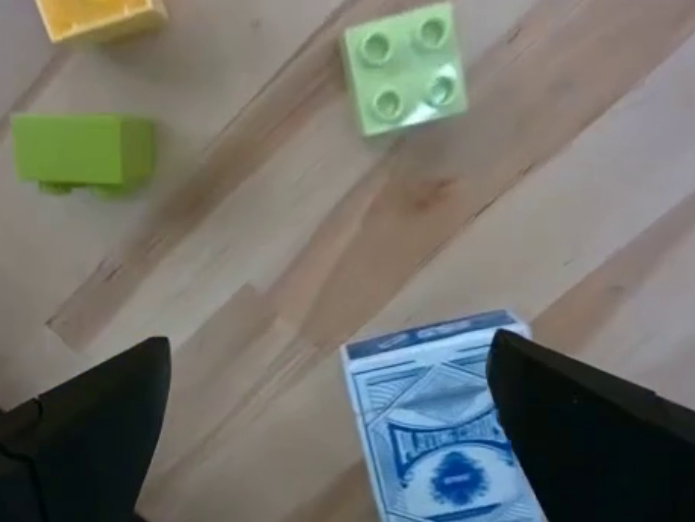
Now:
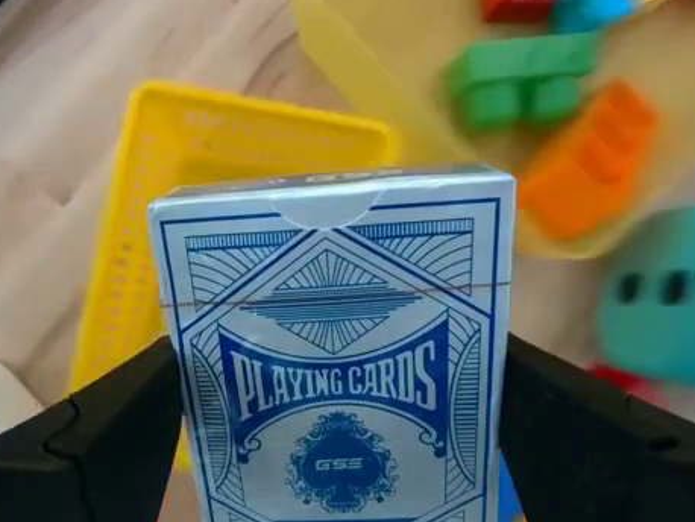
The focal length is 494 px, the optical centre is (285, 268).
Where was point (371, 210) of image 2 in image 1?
moved
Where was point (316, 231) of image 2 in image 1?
moved
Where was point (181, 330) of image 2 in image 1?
moved
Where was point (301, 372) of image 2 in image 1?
moved
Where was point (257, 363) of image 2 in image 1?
moved
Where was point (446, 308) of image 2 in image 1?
moved
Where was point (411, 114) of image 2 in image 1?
out of view
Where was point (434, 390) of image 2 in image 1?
moved
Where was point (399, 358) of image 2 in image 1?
moved
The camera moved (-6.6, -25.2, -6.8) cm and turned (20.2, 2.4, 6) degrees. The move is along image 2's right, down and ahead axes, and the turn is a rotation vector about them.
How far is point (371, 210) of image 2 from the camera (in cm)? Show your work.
Same point in image 1: it moved, so can't triangulate
Depth by eye ≈ 8.2 cm
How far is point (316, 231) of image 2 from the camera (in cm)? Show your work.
Same point in image 1: it moved, so can't triangulate
Depth by eye ≈ 8.4 cm
